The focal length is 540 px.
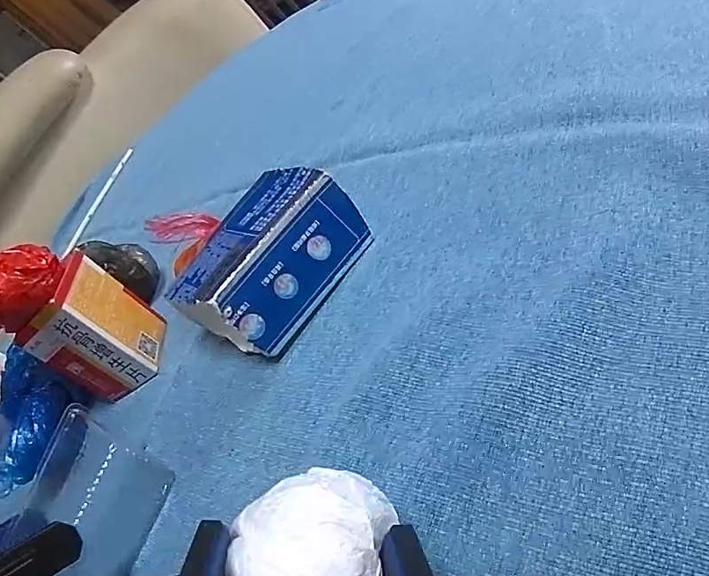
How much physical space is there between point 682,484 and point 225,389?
0.207m

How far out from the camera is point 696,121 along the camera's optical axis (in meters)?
0.191

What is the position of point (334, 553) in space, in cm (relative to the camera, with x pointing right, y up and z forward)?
(-0.4, -5.5, 10.3)

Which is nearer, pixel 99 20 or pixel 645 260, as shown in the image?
pixel 645 260

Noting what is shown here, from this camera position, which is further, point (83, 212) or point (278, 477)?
point (83, 212)

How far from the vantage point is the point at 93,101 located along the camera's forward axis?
78.2 centimetres

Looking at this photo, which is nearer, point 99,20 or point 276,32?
point 276,32

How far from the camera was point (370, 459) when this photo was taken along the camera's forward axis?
18.2 centimetres

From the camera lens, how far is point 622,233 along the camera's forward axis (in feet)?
0.590

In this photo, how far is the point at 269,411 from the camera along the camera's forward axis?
0.228 meters

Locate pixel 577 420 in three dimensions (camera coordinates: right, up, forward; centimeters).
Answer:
(6.7, -3.7, 14.8)

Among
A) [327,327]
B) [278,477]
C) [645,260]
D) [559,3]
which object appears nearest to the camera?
[645,260]

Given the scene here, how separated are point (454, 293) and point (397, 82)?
21.5 centimetres

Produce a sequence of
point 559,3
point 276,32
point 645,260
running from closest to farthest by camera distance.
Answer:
point 645,260
point 559,3
point 276,32

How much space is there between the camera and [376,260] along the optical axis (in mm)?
251

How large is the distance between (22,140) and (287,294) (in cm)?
68.0

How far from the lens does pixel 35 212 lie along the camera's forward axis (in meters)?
0.725

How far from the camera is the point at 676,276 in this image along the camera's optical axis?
0.157m

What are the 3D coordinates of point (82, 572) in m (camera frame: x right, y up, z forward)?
(-0.128, -0.130, 0.205)

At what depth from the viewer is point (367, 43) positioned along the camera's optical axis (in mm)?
454

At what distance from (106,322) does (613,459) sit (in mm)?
267

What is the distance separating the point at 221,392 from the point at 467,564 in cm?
15.8

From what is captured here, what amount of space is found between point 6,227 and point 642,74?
0.804 metres
